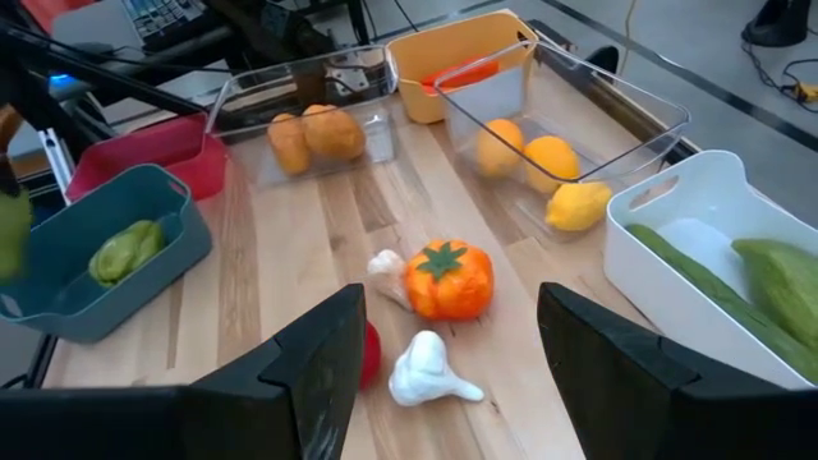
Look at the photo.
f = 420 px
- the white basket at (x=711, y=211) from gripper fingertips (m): 0.408
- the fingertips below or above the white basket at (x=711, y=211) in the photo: below
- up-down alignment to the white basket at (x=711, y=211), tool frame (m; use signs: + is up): -0.065
